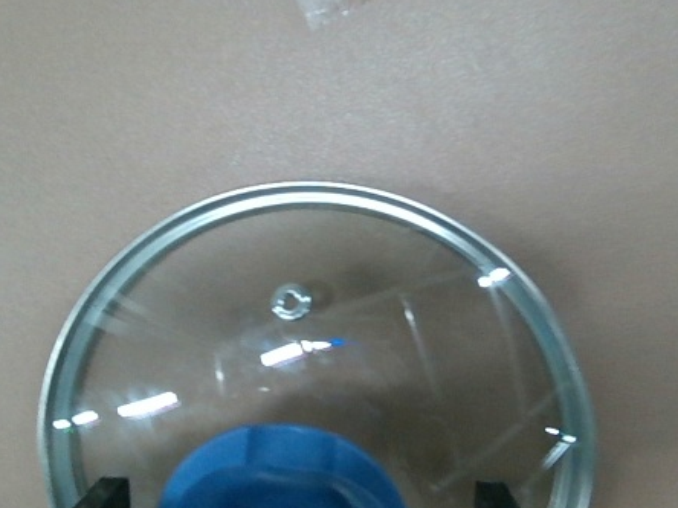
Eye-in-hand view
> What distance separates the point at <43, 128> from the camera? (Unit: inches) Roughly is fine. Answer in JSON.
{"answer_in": 7}
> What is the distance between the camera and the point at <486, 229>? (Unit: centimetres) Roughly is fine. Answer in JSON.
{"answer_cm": 18}
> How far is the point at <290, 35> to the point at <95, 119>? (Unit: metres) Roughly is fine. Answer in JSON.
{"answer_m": 0.07}
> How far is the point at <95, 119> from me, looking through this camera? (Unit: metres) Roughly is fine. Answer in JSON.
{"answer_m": 0.18}
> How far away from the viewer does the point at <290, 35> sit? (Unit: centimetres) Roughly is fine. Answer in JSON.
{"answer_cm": 18}
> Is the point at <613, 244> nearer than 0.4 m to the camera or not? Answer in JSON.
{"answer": true}
